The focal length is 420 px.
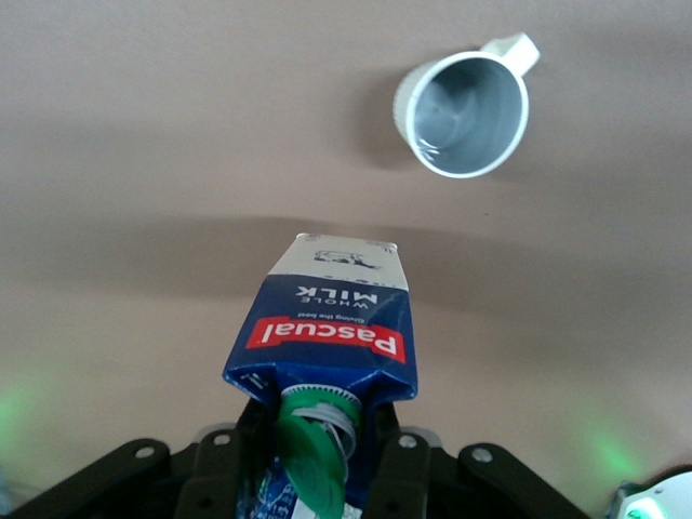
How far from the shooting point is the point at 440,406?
0.51 m

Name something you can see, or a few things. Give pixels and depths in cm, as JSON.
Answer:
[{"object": "milk", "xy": [324, 324], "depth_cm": 15.5}, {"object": "cup", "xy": [463, 112], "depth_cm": 36.5}]

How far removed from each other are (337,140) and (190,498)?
0.34m

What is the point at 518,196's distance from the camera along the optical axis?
1.325ft

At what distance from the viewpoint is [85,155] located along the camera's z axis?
37.7 centimetres

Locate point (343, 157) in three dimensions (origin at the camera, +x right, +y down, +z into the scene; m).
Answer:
(-0.006, -0.098, 0.385)

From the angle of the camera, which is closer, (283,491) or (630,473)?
(283,491)

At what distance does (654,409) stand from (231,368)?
1.934 ft

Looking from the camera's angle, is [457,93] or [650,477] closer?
[457,93]

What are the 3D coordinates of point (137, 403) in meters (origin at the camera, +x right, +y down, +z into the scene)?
(-0.252, 0.166, 0.495)

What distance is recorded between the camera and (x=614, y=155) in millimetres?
391

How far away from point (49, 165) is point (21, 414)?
316 mm

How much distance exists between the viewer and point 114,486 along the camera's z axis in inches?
3.75

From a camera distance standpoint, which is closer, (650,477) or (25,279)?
(25,279)

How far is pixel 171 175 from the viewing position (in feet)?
1.27

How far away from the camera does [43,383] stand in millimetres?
478

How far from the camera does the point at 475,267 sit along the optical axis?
17.09 inches

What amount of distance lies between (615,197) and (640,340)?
18.3 cm
